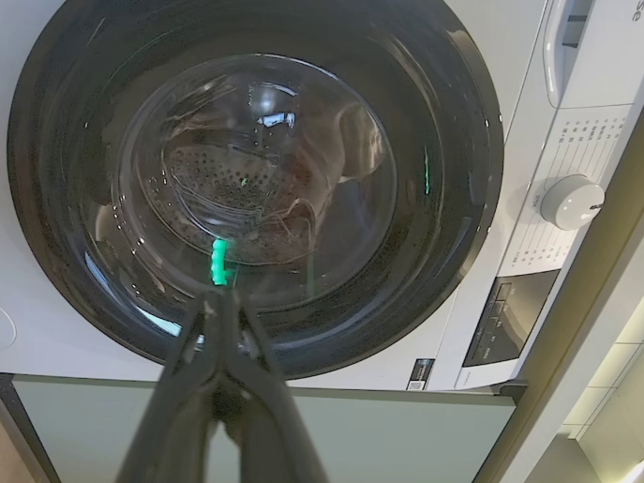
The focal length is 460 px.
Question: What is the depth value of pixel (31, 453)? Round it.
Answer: Around 0.84 meters.

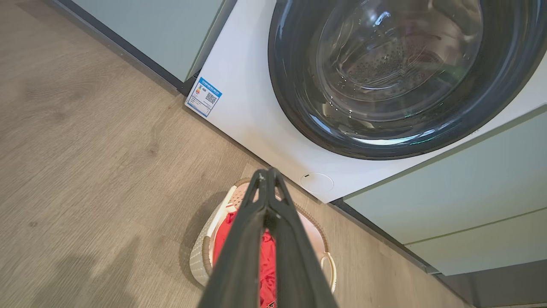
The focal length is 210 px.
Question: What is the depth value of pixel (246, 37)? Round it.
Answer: Around 0.44 meters.

